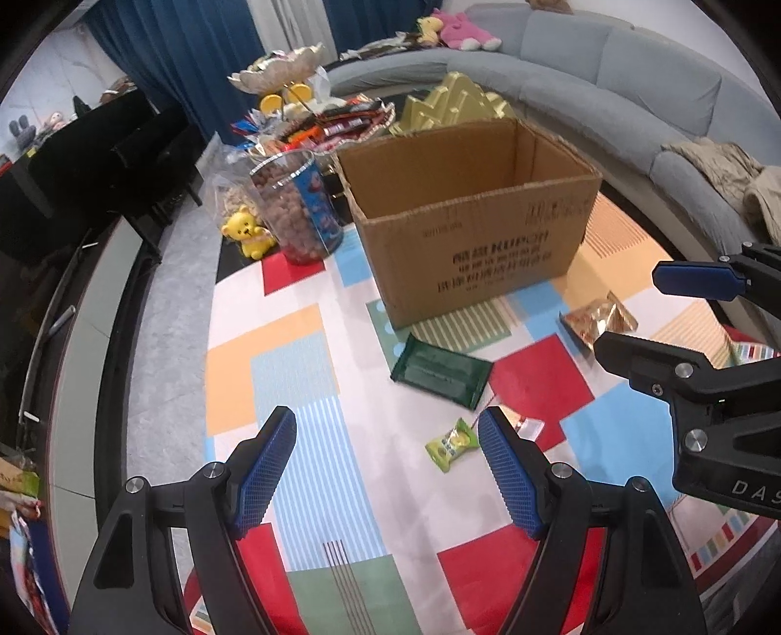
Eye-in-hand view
> To hold on to the yellow bear toy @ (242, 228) with a single half-width crop, which side should I cut away, left or right?
A. left
B. right
B. right
> Rotate this picture by 180°. Which side is the yellow bear toy on relative to the dark green packet @ (445, 373), left or right?
A. left
B. right
B. right
